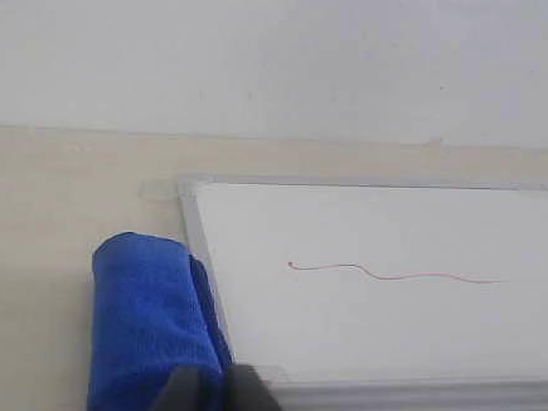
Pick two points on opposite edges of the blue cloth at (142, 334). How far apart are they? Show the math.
True size ~ 8.4 cm
Edge pixels: (91, 333), (224, 338)
Size in pixels = sqrt((224 - 91)**2 + (338 - 333)**2) = 133 px
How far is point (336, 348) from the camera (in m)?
0.406
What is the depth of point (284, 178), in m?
0.604
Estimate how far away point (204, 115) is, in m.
0.655
